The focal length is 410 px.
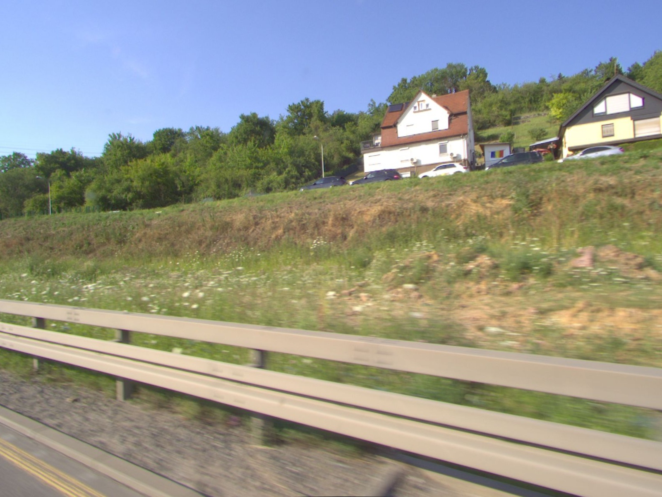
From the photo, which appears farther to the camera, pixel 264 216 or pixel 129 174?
pixel 129 174

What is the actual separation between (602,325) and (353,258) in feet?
45.8

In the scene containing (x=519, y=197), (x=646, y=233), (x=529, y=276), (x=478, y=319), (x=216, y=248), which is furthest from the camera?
(x=216, y=248)

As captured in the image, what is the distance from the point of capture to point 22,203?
75191mm

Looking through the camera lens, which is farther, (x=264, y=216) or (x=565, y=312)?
(x=264, y=216)

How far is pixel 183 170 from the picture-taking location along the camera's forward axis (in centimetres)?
6562

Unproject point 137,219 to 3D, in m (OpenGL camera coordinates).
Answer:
(-16.25, 2.31, -34.76)

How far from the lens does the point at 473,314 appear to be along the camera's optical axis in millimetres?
8139

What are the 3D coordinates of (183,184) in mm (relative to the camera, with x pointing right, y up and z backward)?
(-22388, 9209, -62458)

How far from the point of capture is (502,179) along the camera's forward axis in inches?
967

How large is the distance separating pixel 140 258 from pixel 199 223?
4.73 metres

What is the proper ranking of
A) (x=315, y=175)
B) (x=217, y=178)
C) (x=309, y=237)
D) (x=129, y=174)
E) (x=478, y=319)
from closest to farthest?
(x=478, y=319) < (x=309, y=237) < (x=217, y=178) < (x=315, y=175) < (x=129, y=174)

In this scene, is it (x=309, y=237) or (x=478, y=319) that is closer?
(x=478, y=319)

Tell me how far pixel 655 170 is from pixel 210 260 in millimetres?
25060

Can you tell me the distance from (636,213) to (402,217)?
11369 mm

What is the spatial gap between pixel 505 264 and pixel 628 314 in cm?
422

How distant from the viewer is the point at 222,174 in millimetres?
59029

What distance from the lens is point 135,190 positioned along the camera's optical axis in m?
57.9

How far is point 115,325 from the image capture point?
14.2 ft

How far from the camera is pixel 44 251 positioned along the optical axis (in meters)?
33.2

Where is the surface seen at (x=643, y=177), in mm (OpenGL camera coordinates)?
(14121, 3064, -18027)

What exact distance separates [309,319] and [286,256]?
16635mm

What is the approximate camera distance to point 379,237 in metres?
22.0
